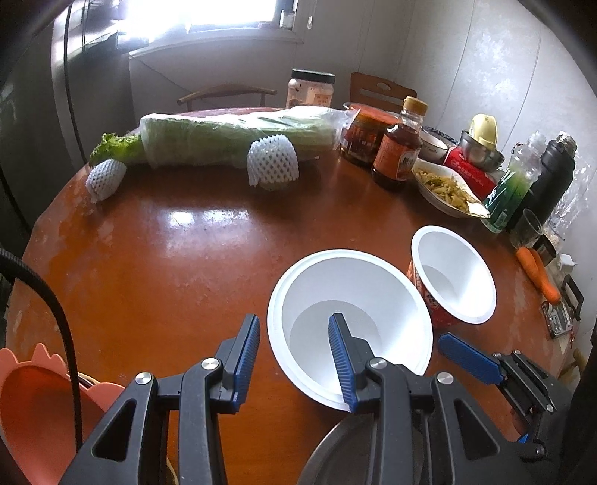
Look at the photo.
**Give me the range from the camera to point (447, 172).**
Around 37.9 centimetres.

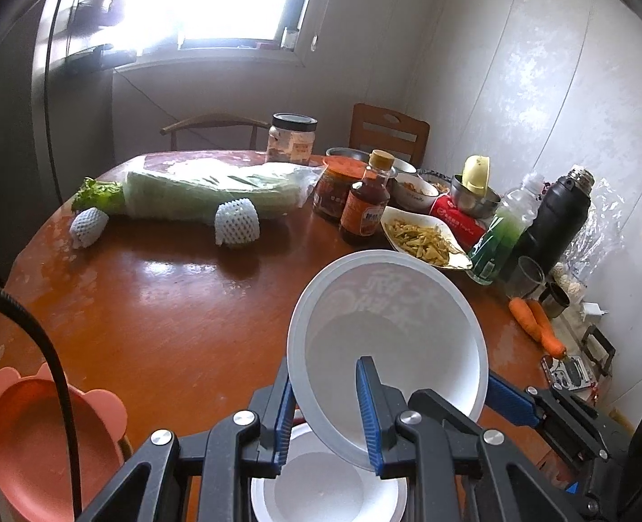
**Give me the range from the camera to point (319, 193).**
Around 47.9 centimetres.

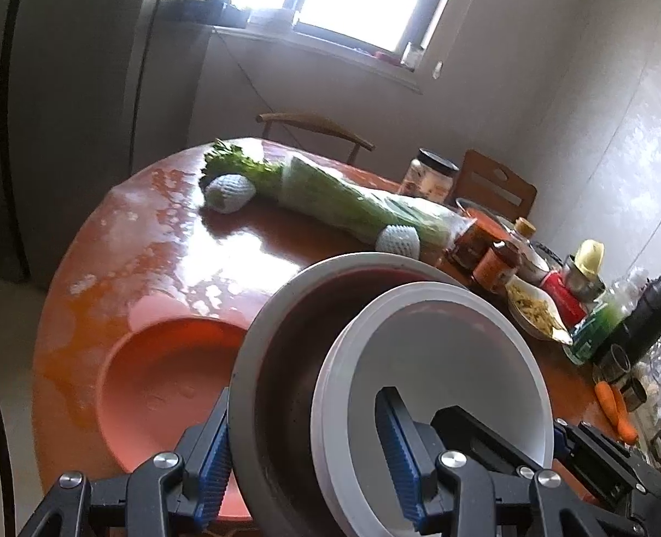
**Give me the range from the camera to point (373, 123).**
Around 137.9 centimetres.

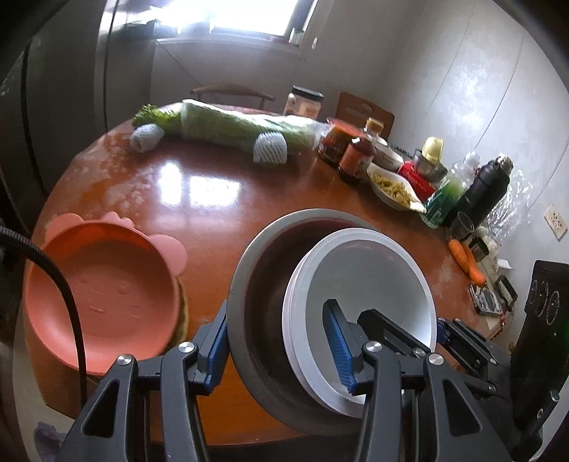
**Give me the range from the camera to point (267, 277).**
Around 12.7 centimetres.

